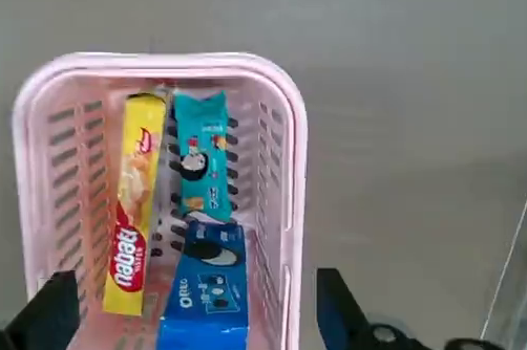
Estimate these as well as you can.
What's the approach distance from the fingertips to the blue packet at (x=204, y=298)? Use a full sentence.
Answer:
Moving straight along its axis, the tool tip reaches the level of the blue packet at (x=204, y=298) after 13.7 centimetres.
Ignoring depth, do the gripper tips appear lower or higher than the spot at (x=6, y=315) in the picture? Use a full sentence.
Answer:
In the picture, the gripper tips appear higher than the spot at (x=6, y=315).
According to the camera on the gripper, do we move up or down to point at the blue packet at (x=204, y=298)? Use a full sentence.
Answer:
Going by the hand-eye camera, the hand must shift toward the blue packet at (x=204, y=298) down.
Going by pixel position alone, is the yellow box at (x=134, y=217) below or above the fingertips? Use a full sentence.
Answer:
The yellow box at (x=134, y=217) appears above the fingertips in the 2D image.
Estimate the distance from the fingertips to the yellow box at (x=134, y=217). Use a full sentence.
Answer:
The yellow box at (x=134, y=217) sits 19.9 centimetres from the gripper's fingertips.
